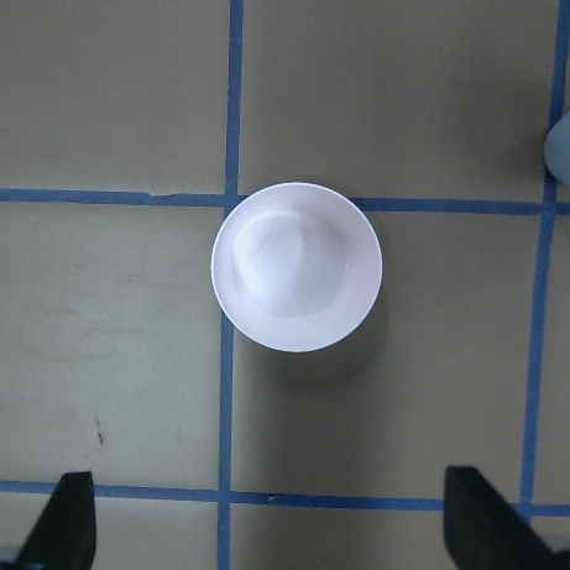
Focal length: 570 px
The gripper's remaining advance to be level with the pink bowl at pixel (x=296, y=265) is 29.0 centimeters.
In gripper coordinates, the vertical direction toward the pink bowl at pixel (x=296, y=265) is up.
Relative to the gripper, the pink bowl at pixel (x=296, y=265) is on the right.
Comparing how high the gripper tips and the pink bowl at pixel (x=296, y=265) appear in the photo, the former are lower.
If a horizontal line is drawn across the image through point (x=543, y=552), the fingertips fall above it.
